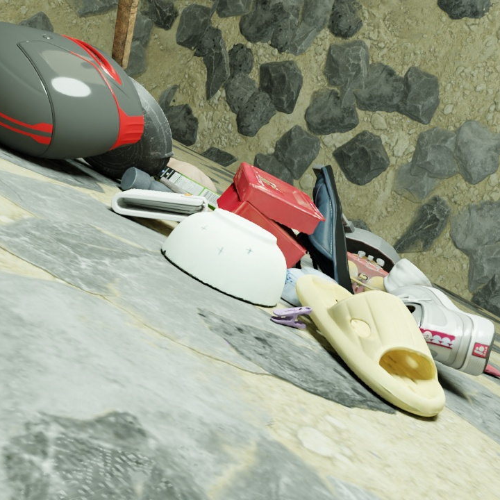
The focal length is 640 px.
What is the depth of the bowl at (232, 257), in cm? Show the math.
Opposite edges: (172, 230), (284, 286)
Physical size across the view: about 14.9 cm
Size in the image = sqrt((284 - 172)^2 + (286 - 230)^2) = 125 px
Distance from the camera = focal length * physical size / size in the image = 640 * 14.9 / 125 = 76.3 cm
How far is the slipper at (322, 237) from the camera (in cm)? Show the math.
Opposite edges: (327, 165), (345, 289)
Physical size across the view: about 19.5 cm
Size in the image = sqrt((345 - 327)^2 + (289 - 165)^2) = 125 px
Distance from the camera = focal length * physical size / size in the image = 640 * 19.5 / 125 = 99.8 cm
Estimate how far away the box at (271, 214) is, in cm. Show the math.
Opposite edges: (228, 186), (305, 252)
Physical size across the view: about 15.0 cm
Size in the image = sqrt((305 - 228)^2 + (252 - 186)^2) = 101 px
Distance from the camera = focal length * physical size / size in the image = 640 * 15.0 / 101 = 95.0 cm
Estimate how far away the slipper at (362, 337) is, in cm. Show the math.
Opposite edges: (313, 275), (431, 417)
Physical size across the view: about 20.4 cm
Size in the image = sqrt((431 - 313)^2 + (417 - 275)^2) = 185 px
Distance from the camera = focal length * physical size / size in the image = 640 * 20.4 / 185 = 70.6 cm
